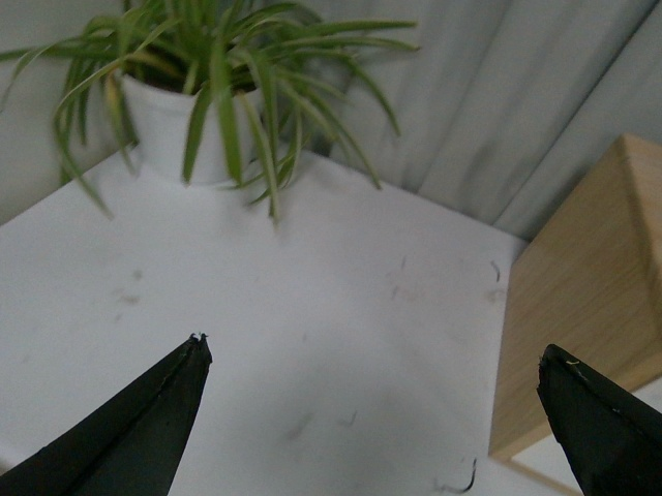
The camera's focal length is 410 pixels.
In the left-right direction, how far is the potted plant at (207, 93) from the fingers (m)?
left: 0.121
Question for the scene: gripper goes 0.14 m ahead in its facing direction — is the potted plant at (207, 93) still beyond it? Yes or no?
Yes
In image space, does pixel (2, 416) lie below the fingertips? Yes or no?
Yes
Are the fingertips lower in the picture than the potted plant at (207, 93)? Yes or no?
Yes
